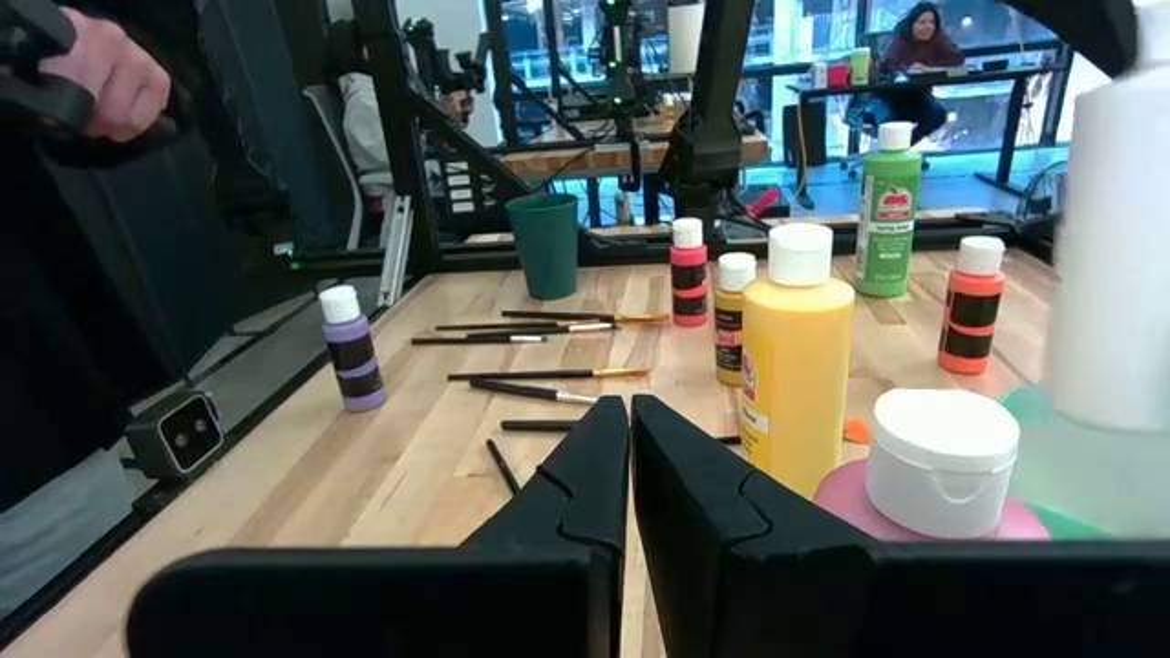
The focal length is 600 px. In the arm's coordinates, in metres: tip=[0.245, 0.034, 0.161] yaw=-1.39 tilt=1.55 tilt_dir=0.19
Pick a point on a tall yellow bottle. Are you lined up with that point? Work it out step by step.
Tall yellow bottle: pixel (797, 302)
Spot straight below the gripper: below the picture
Offset right in the picture ≈ 0.077 m
Offset up in the picture ≈ 0.151 m
Picture right, in the arm's axes = (cos(yaw), sin(yaw)) = (cos(-1.39), sin(-1.39)) = (0.180, -0.984)
Picture up, in the arm's axes = (-sin(yaw), cos(yaw)) = (0.984, 0.180)
Move = offset right × picture right + offset up × picture up = 0.077 × (0.180, -0.984) + 0.151 × (0.984, 0.180) = (0.162, -0.049) m
New position = tip + move = (0.245, 0.034) + (0.162, -0.049) = (0.407, -0.015) m
Length of the move = √(0.162² + (-0.049)²) = 0.169 m
Lined up (within 0.02 m)? 0.169 ≥ 0.02, so no
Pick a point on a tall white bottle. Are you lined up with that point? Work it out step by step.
Tall white bottle: pixel (1094, 454)
Spot straight below the gripper: below the picture
Offset right in the picture ≈ 0.191 m
Offset up in the picture ≈ 0.118 m
Picture right, in the arm's axes = (cos(yaw), sin(yaw)) = (cos(-1.39), sin(-1.39)) = (0.180, -0.984)
Picture up, in the arm's axes = (-sin(yaw), cos(yaw)) = (0.984, 0.180)
Move = offset right × picture right + offset up × picture up = 0.191 × (0.180, -0.984) + 0.118 × (0.984, 0.180) = (0.150, -0.167) m
New position = tip + move = (0.245, 0.034) + (0.150, -0.167) = (0.395, -0.133) m
Length of the move = √(0.150² + (-0.167)²) = 0.224 m
Lined up (within 0.02 m)? 0.224 ≥ 0.02, so no
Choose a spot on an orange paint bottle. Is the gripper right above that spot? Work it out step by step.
Orange paint bottle: pixel (977, 284)
Spot straight below the gripper: below the picture
Offset right in the picture ≈ 0.258 m
Offset up in the picture ≈ 0.312 m
Picture right, in the arm's axes = (cos(yaw), sin(yaw)) = (cos(-1.39), sin(-1.39)) = (0.180, -0.984)
Picture up, in the arm's axes = (-sin(yaw), cos(yaw)) = (0.984, 0.180)
Move = offset right × picture right + offset up × picture up = 0.258 × (0.180, -0.984) + 0.312 × (0.984, 0.180) = (0.353, -0.198) m
New position = tip + move = (0.245, 0.034) + (0.353, -0.198) = (0.598, -0.164) m
Length of the move = √(0.353² + (-0.198)²) = 0.405 m
Lined up (within 0.02 m)? 0.405 ≥ 0.02, so no
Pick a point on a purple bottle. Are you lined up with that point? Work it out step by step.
Purple bottle: pixel (348, 326)
Spot straight below the gripper: below the picture
Offset right in the picture ≈ -0.206 m
Offset up in the picture ≈ 0.328 m
Picture right, in the arm's axes = (cos(yaw), sin(yaw)) = (cos(-1.39), sin(-1.39)) = (0.180, -0.984)
Picture up, in the arm's axes = (-sin(yaw), cos(yaw)) = (0.984, 0.180)
Move = offset right × picture right + offset up × picture up = -0.206 × (0.180, -0.984) + 0.328 × (0.984, 0.180) = (0.286, 0.262) m
New position = tip + move = (0.245, 0.034) + (0.286, 0.262) = (0.531, 0.296) m
Length of the move = √(0.286² + 0.262²) = 0.388 m
Lined up (within 0.02 m)? 0.388 ≥ 0.02, so no
